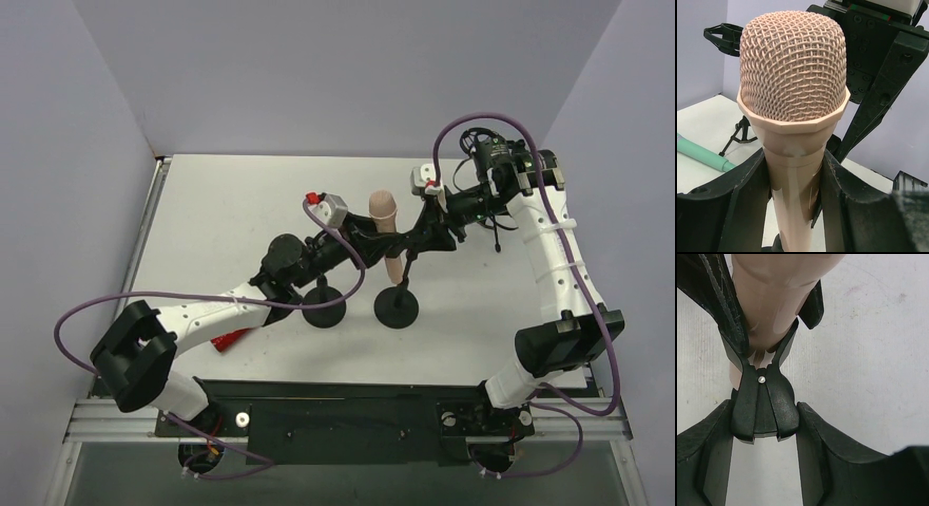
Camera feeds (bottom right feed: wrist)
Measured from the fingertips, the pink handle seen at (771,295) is 0.075 m away.
